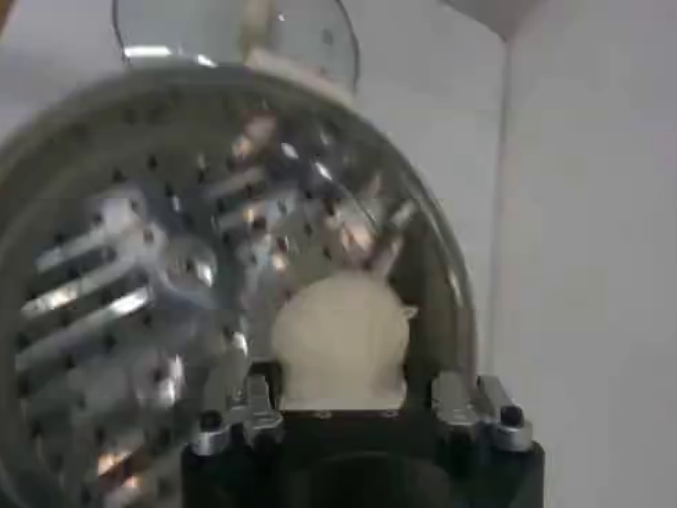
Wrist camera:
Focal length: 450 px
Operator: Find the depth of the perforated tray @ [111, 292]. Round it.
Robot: 28 centimetres
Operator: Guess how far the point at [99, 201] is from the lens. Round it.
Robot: 29 centimetres
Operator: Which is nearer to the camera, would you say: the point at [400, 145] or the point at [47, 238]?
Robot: the point at [47, 238]
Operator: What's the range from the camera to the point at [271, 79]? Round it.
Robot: 27 centimetres
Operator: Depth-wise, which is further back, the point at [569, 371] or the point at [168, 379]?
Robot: the point at [569, 371]
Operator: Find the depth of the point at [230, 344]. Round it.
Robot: 30 centimetres
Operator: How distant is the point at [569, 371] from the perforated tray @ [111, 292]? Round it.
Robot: 43 centimetres
